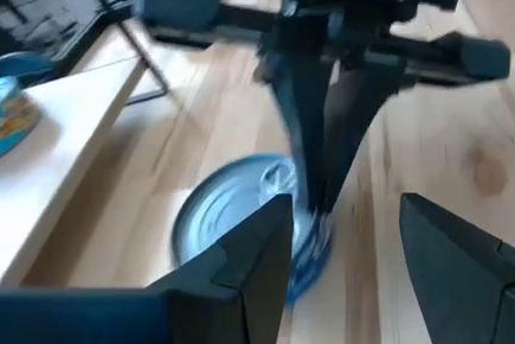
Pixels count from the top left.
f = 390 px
* **distance, fingertips to the lid at (x=311, y=214):** 94 millimeters
